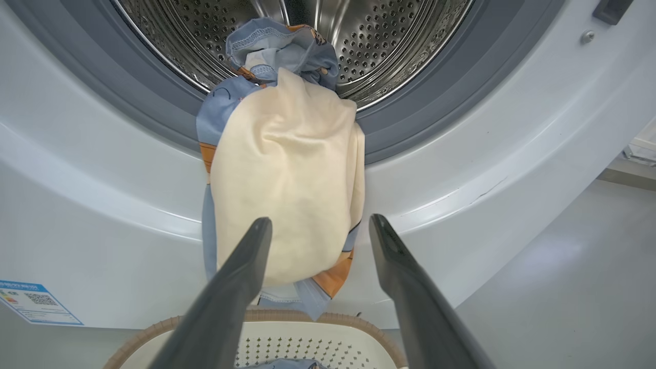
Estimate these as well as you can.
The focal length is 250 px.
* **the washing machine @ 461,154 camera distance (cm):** 20.7
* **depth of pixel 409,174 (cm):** 21.7
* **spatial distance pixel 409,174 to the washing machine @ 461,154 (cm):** 4.4
